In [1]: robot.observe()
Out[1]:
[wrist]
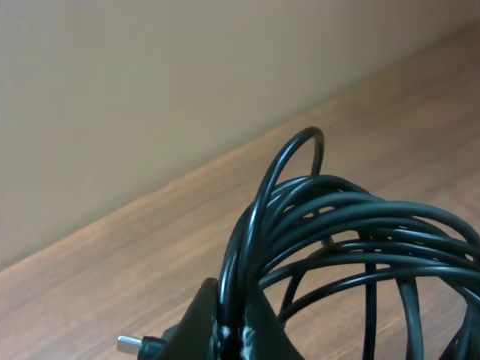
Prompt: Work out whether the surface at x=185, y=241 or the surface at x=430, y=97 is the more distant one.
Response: the surface at x=430, y=97

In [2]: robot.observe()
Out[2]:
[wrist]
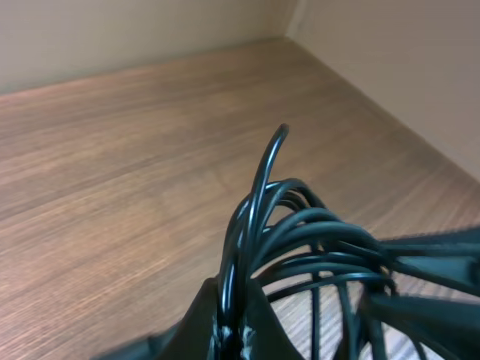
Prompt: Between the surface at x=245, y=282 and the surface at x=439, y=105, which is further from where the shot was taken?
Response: the surface at x=439, y=105

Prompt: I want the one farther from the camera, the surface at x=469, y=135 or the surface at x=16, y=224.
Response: the surface at x=469, y=135

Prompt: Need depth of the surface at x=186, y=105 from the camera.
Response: 23.8 in

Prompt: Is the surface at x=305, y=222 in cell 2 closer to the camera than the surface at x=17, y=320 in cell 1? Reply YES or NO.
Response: YES

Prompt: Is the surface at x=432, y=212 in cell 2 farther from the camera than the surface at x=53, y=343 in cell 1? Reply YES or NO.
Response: YES

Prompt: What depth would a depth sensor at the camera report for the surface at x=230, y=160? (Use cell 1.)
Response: 23.1 in

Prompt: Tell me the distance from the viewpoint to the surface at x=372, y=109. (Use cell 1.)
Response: 23.3 in

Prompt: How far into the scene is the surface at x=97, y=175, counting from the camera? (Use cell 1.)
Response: 20.9 in

